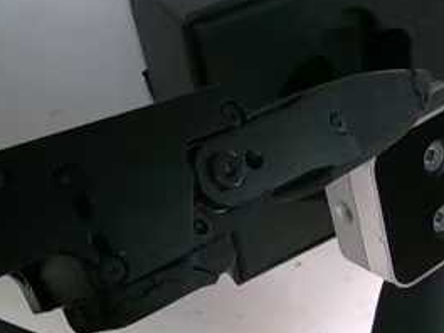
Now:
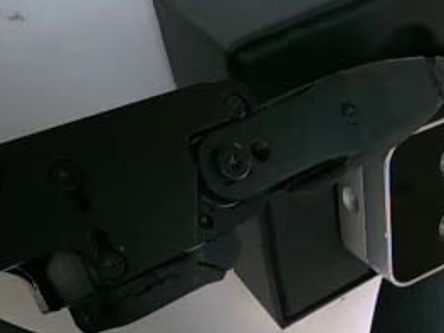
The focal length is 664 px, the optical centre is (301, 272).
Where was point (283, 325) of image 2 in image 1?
[239, 282]
